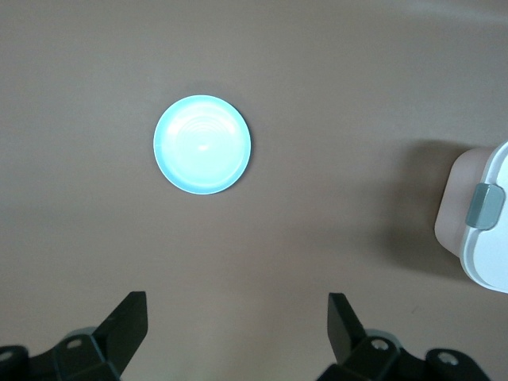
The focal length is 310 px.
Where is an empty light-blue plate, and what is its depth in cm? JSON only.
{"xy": [202, 144], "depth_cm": 58.8}
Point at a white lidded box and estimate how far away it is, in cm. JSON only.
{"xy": [488, 230], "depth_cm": 43.7}
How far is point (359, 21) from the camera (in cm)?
54.9
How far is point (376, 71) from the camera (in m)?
0.56
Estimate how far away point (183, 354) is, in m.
0.66
